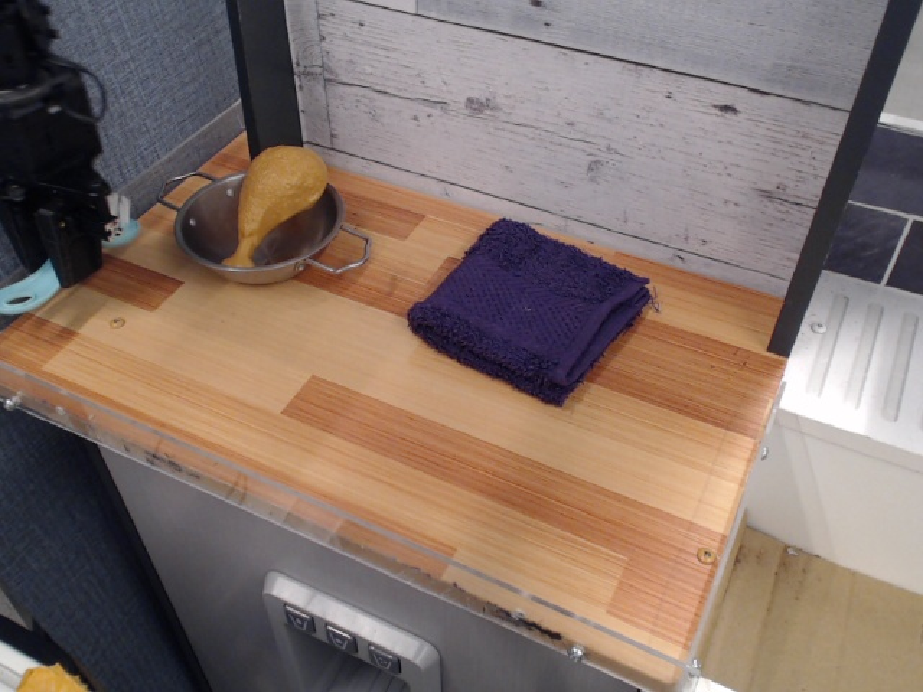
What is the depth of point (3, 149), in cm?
43.3
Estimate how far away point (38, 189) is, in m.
0.46
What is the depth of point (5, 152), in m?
0.43
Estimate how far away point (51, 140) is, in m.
0.44
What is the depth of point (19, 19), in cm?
40.6
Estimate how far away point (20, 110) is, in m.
0.42
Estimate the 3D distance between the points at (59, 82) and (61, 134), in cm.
2.6
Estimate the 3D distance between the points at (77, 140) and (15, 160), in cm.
3.3
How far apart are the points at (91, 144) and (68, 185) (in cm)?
4.1
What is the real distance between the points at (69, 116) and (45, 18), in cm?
4.7
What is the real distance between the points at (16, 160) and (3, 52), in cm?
5.4
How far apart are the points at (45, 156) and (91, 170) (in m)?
0.02
